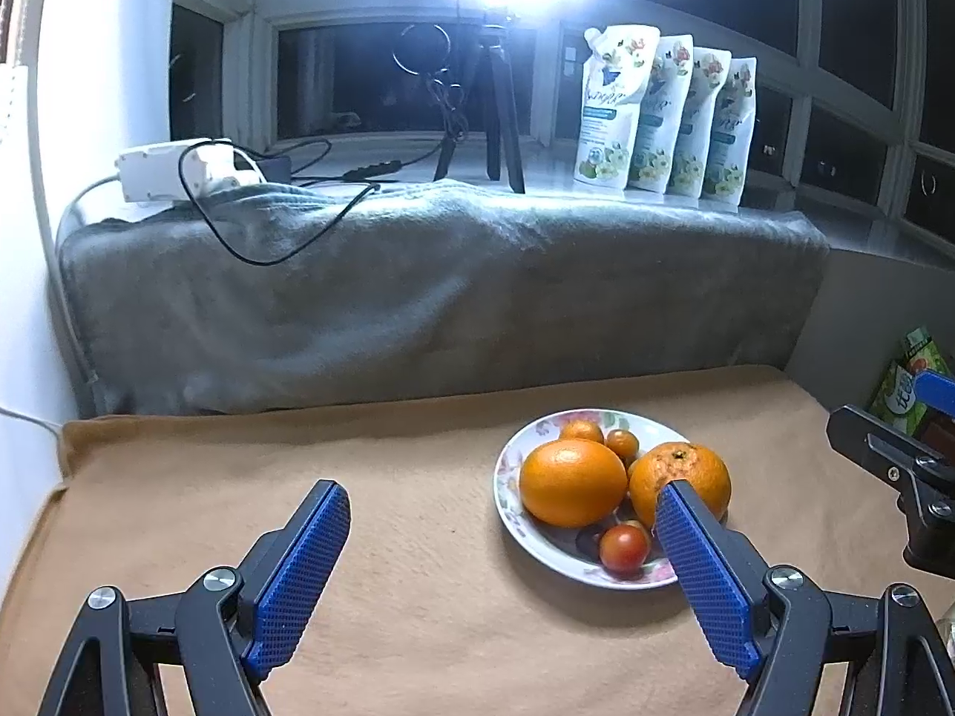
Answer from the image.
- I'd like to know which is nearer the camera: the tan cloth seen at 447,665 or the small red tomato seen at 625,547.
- Closer: the tan cloth
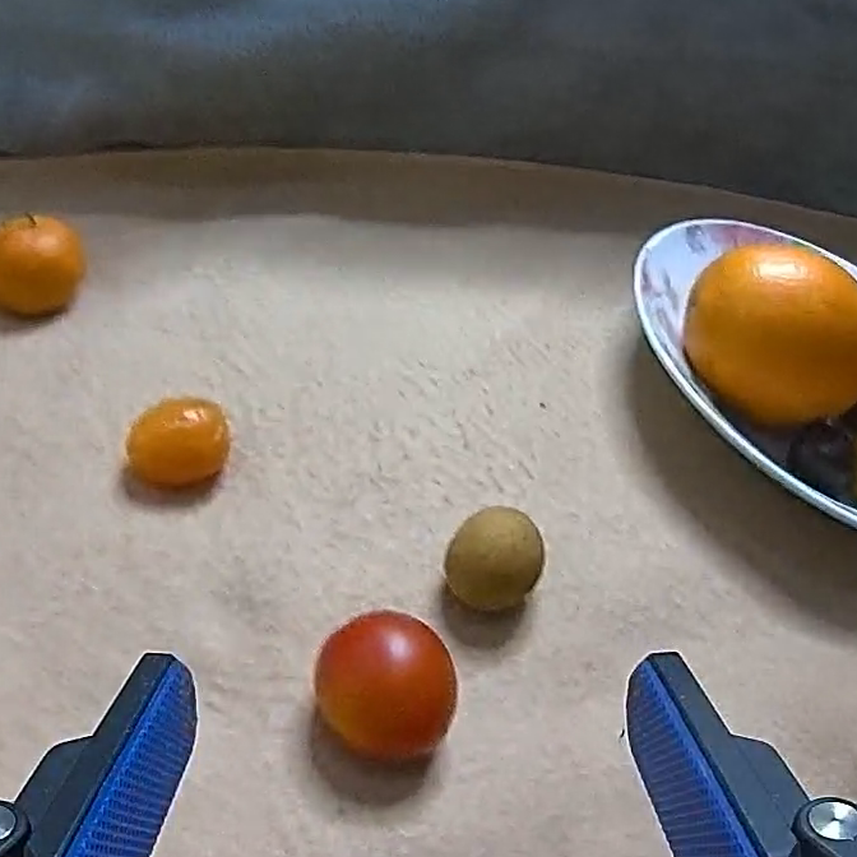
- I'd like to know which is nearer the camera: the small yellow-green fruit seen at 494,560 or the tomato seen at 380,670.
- Closer: the tomato
